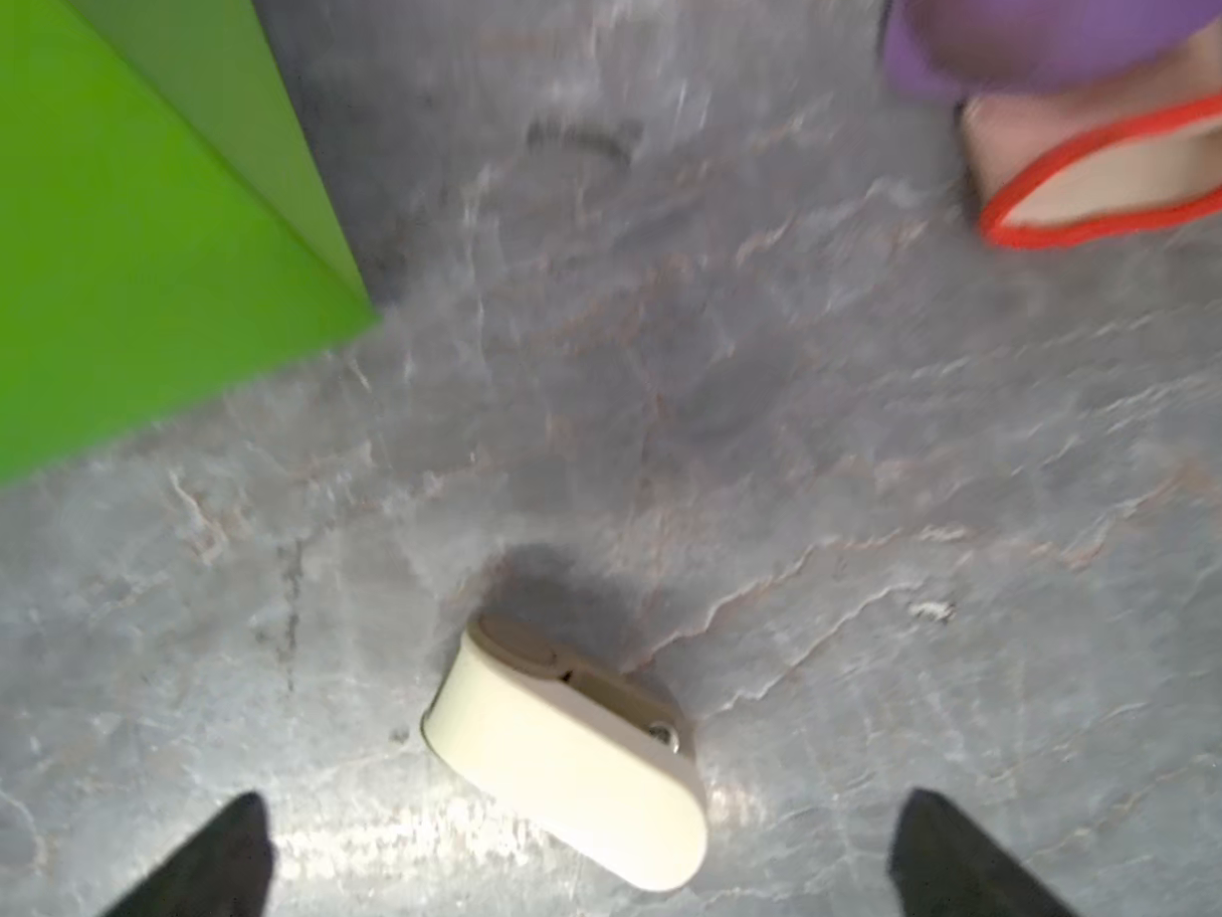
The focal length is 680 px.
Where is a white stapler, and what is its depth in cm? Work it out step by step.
Location: (540, 727)
Opposite edges: (450, 669), (708, 831)
Span in pixels = sqrt((708 - 450)^2 + (831 - 669)^2) = 305 px
Physical span: about 6.5 cm
Distance = focal length * physical span / span in pixels = 680 * 6.5 / 305 = 14.5 cm
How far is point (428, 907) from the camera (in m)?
0.18
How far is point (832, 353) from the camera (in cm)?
17.5
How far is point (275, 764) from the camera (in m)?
0.18
